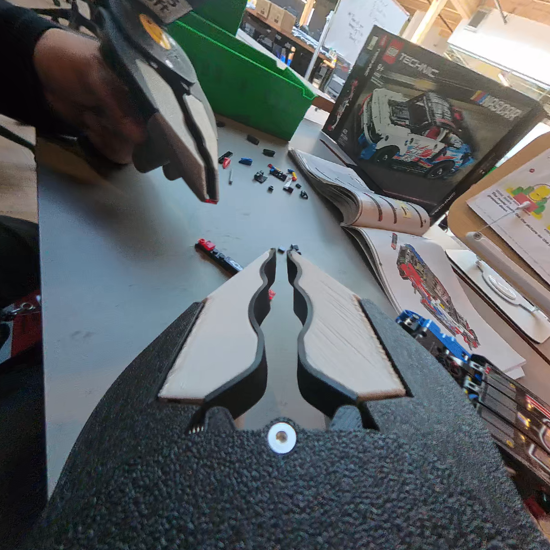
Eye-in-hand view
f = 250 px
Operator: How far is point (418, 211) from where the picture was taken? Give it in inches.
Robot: Around 17.5in.
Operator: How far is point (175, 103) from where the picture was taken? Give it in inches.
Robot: Around 7.8in.
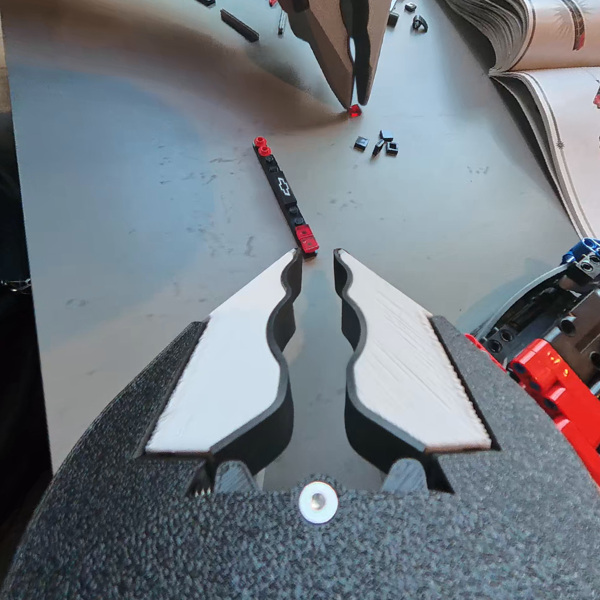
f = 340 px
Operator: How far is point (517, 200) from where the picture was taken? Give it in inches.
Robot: Around 8.6in.
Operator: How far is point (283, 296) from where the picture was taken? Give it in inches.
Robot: Around 4.1in.
